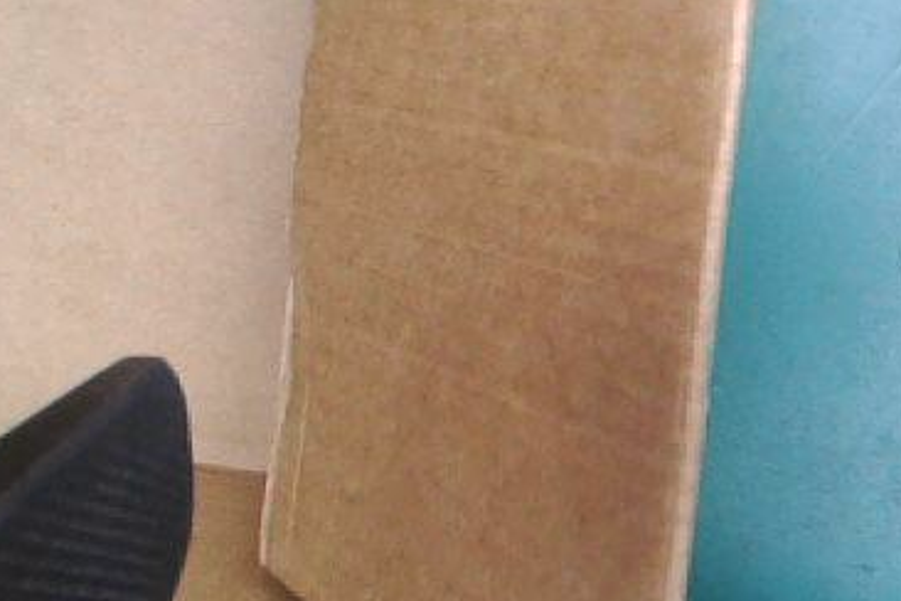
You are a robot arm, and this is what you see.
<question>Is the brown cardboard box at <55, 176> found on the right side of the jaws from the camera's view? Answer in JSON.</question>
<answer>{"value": false}</answer>
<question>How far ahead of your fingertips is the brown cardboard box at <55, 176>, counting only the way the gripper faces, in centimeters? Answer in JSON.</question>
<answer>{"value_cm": 14.9}</answer>
